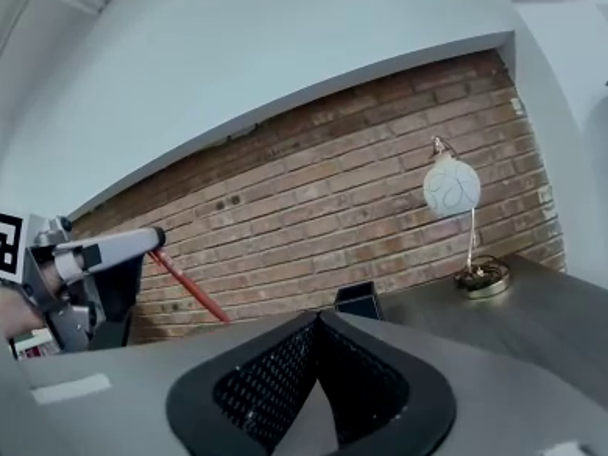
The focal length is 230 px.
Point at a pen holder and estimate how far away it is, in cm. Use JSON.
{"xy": [357, 300], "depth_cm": 45.9}
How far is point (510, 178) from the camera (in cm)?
63.6
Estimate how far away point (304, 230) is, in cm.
77.2
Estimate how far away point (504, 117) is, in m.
0.641
